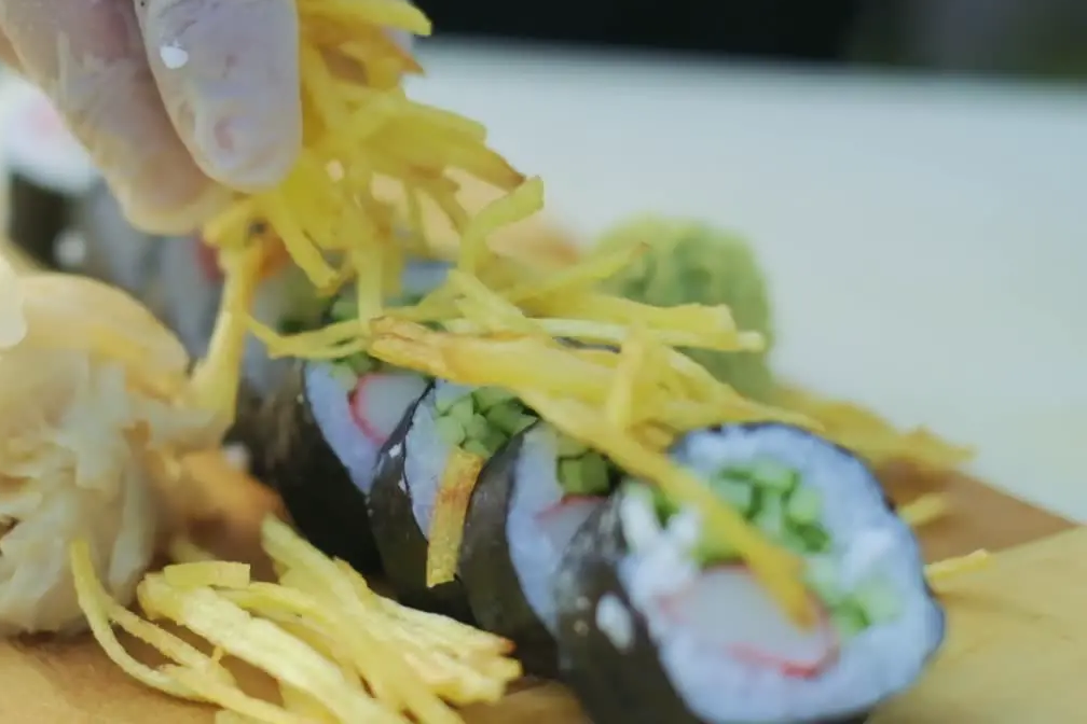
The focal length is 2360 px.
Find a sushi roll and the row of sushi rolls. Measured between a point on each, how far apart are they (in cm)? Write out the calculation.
Sushi roll: at (721, 616), depth: about 32.2 cm
Row of sushi rolls: at (592, 516), depth: about 34.4 cm
Difference in the image plane: about 2.0 cm
Depth difference = 34.4 - 32.2 = 2.2 cm
Total distance = sqrt(difference in the image plane^2 + depth difference^2) = sqrt(2.0^2 + 2.2^2) = 3.0 cm
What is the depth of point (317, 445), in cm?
40.6
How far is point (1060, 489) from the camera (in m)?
0.460
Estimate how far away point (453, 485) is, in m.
0.367
